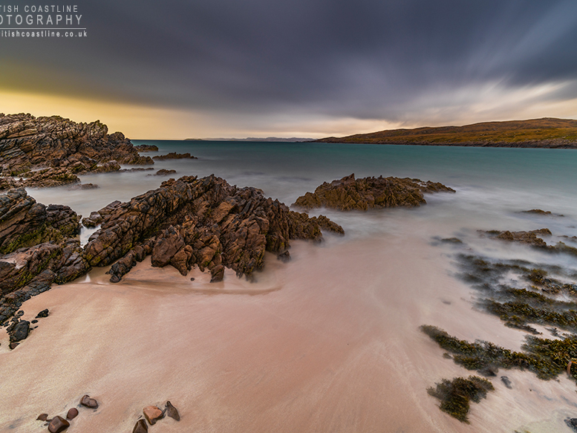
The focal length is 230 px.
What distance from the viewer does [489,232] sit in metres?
12.1

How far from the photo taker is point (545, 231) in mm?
11910

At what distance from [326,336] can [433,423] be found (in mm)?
2199

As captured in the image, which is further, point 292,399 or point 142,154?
point 142,154

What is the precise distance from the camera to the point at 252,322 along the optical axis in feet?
18.3

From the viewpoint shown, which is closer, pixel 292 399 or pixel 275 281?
pixel 292 399

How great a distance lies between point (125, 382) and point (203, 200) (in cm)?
726

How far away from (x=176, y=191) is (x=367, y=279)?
27.0 feet

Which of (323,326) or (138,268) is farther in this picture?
(138,268)

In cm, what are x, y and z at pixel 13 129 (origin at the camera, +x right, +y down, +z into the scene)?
(-3214, -1011, 2563)

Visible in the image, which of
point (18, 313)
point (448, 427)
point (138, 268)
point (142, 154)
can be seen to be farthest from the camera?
point (142, 154)

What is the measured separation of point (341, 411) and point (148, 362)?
3592 millimetres

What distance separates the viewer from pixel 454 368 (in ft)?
15.6

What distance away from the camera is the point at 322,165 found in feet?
136

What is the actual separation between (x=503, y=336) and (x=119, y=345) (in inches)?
335

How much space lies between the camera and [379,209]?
1604cm

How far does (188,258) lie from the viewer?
7212 millimetres

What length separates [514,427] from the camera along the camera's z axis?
3.81m

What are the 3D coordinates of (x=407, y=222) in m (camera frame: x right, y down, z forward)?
(6.74, 0.36, 13.73)

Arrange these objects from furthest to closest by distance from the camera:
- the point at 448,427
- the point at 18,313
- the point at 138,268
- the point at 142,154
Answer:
the point at 142,154 → the point at 138,268 → the point at 18,313 → the point at 448,427

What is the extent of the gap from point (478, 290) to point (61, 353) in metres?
10.5

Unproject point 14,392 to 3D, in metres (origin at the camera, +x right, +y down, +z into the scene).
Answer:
(-4.34, 2.78, 3.44)

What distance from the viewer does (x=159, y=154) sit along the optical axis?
63313 millimetres
